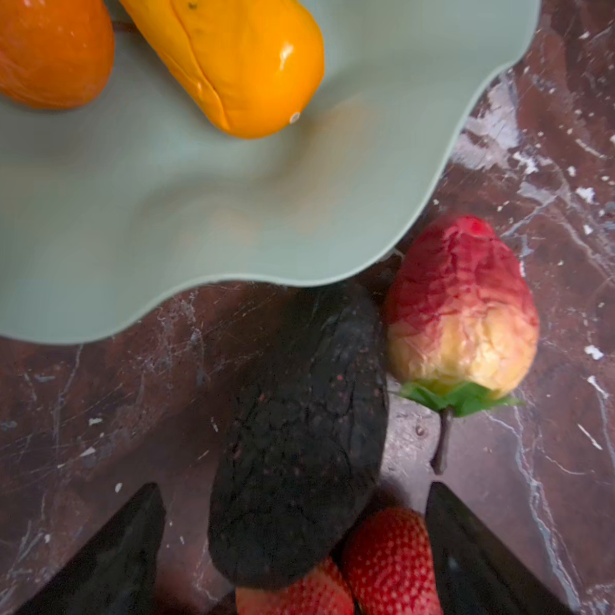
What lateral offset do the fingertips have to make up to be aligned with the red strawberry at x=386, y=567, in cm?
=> right: 3.2 centimetres
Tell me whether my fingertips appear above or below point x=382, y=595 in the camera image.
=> above
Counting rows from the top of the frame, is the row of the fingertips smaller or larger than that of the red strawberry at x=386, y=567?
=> smaller
